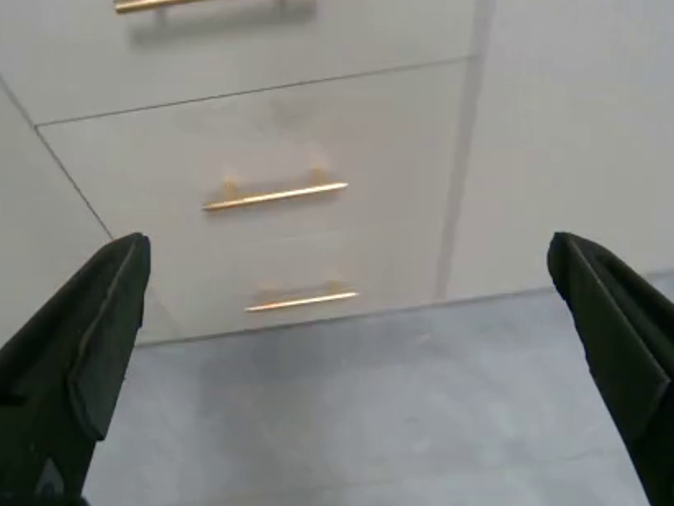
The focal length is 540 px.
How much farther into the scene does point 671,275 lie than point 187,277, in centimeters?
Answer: 25.1
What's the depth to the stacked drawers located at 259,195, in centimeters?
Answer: 58.0
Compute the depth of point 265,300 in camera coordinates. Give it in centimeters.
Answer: 77.4
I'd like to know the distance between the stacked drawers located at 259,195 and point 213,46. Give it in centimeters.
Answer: 18.0
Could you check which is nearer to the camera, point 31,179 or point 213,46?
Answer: point 213,46
